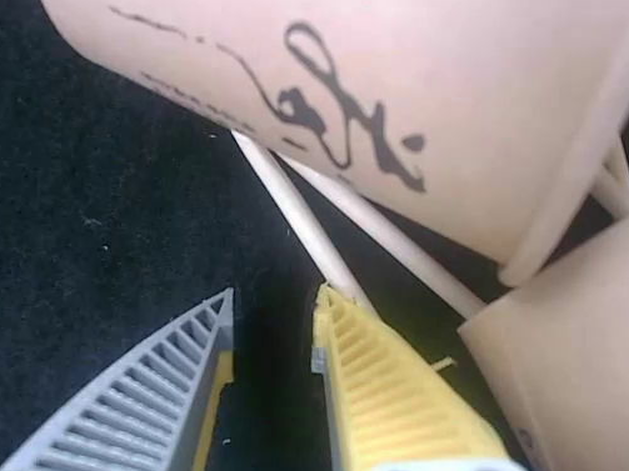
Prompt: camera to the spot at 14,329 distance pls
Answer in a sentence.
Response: The spot at 14,329 lies at roughly 0.130 meters from the camera.

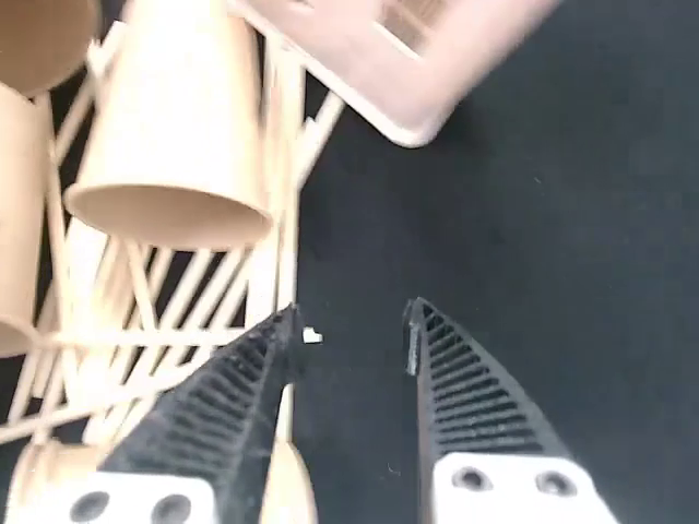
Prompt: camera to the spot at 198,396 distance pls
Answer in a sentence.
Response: The spot at 198,396 lies at roughly 0.099 meters from the camera.

